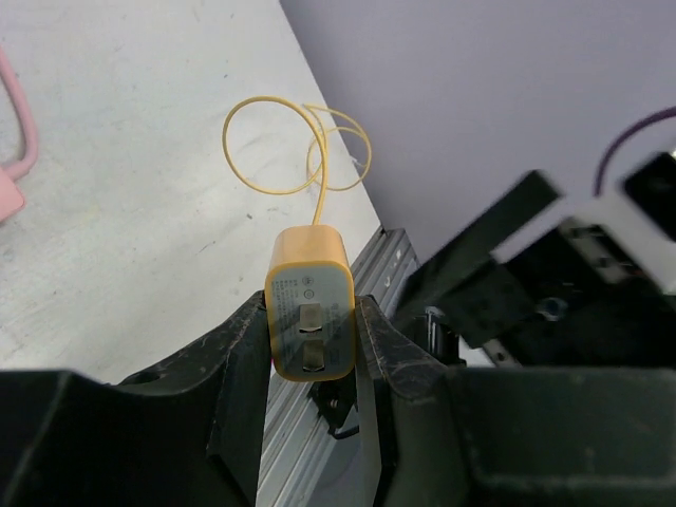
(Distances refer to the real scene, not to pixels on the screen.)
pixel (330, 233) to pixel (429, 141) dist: 0.561 meters.
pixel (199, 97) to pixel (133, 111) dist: 0.085 meters.
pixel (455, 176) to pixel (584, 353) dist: 0.496 meters.
